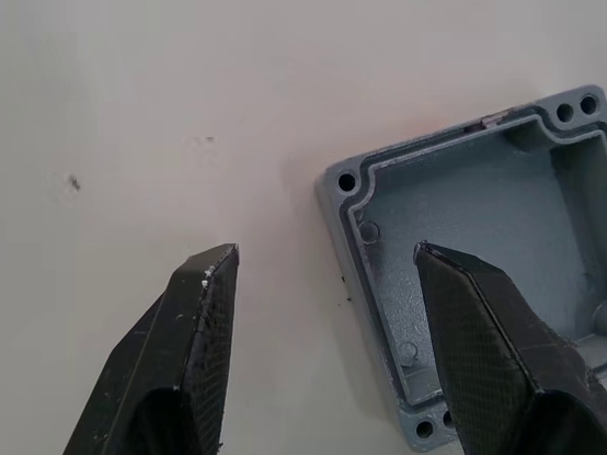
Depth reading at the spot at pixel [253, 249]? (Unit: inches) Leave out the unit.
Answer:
4.3
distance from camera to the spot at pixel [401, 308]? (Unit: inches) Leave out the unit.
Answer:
4.4
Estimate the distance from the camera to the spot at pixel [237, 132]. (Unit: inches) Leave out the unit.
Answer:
4.3
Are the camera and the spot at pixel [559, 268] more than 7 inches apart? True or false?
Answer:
false
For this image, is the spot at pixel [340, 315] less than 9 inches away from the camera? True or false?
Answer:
true
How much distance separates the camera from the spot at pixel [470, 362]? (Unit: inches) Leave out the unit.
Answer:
2.8
